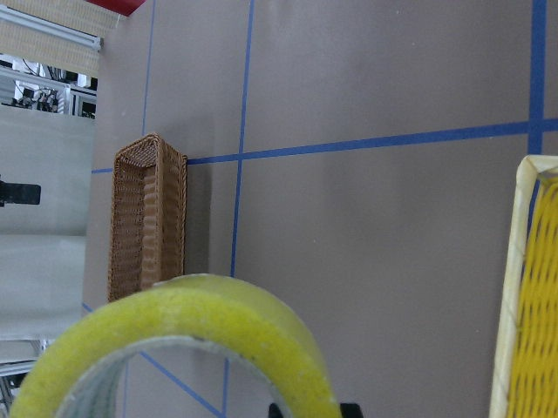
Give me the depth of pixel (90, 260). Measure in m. Depth: 1.159 metres.
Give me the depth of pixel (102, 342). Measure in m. Depth: 0.107 metres.
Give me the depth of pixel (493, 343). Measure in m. Depth: 0.321 metres.
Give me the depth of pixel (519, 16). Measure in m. Depth: 0.320 metres.
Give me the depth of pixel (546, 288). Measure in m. Depth: 0.253 metres.
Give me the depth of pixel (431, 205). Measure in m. Depth: 0.368 metres.
